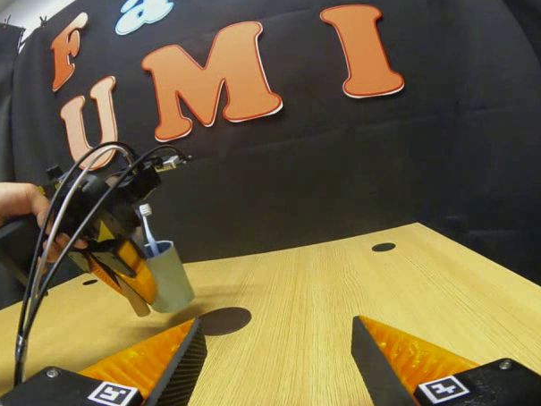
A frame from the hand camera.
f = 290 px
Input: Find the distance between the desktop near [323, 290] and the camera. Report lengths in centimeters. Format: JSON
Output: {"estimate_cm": 44}
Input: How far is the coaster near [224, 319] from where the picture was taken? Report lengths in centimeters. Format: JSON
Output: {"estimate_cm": 39}
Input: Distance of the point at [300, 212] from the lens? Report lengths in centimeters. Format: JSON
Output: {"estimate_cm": 73}
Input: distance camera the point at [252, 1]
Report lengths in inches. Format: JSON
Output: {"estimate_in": 24}
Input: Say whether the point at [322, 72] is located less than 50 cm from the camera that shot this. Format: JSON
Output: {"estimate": false}
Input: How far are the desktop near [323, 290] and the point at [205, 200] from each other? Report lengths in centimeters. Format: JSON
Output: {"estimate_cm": 46}
